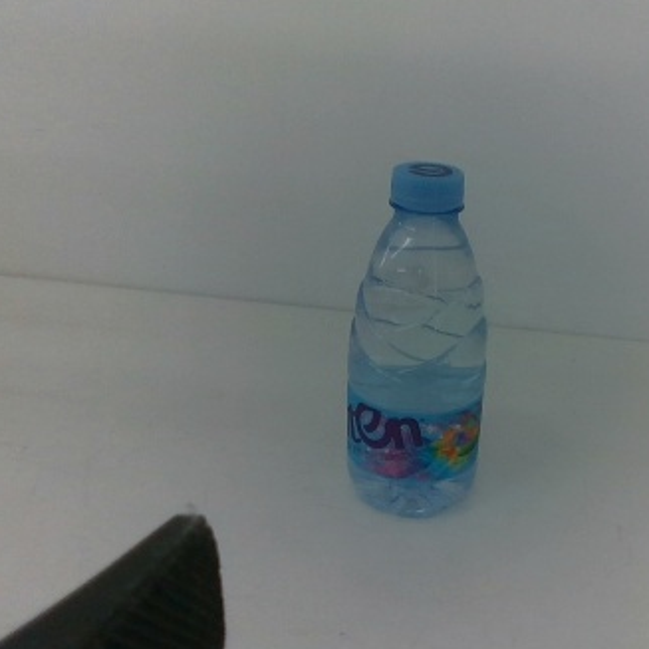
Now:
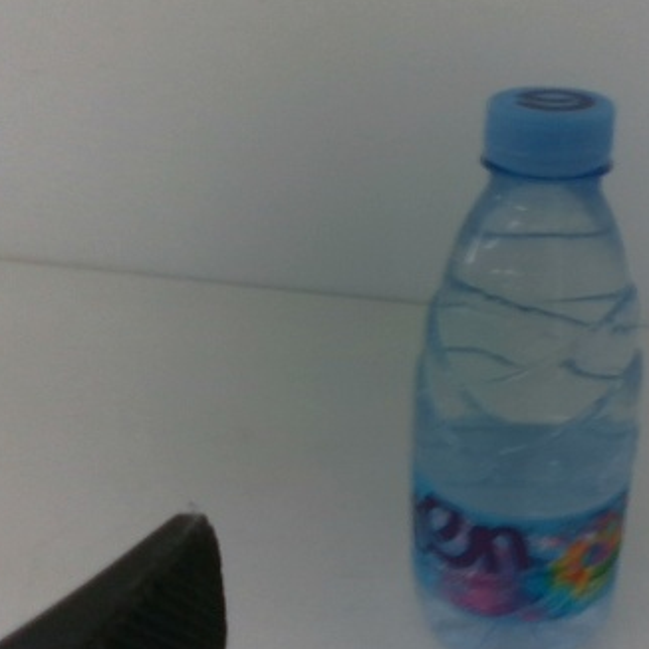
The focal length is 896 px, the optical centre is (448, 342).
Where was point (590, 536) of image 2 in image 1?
[457, 427]
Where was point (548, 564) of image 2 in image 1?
[433, 443]
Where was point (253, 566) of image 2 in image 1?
[237, 469]
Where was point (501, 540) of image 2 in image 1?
[405, 427]
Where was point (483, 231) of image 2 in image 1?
[390, 245]
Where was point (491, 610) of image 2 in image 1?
[398, 475]
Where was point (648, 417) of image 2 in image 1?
[505, 380]
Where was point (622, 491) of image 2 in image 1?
[477, 400]
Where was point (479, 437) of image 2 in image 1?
[390, 364]
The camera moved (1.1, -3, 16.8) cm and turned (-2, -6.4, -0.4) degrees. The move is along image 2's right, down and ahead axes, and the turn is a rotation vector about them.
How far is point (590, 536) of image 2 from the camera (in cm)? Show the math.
Match in image 1: (457, 427)
Lens distortion: small
Without the rotation = (457, 427) rotated by (2, 6.4, 0.4) degrees = (557, 396)
Parallax in y = 396 - 536 = -140 px
Pixels from centre = 396 - 342 = 54 px
Depth = (focal length * move down - pixels from centre * move ahead) / parallax = (896 * (-3) - 54 * 16.8) / (-140) = (-2688 - 907.2) / (-140) = -3595.2 / (-140) = 25.7 cm
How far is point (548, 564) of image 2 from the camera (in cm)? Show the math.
Match in image 1: (433, 443)
Lens distortion: small
Without the rotation = (433, 443) rotated by (2, 6.4, 0.4) degrees = (533, 412)
Parallax in y = 412 - 564 = -152 px
Pixels from centre = 412 - 342 = 70 px
Depth = (focal length * move down - pixels from centre * move ahead) / parallax = (896 * (-3) - 70 * 16.8) / (-152) = (-2688 - 1176) / (-152) = -3864 / (-152) = 25.4 cm
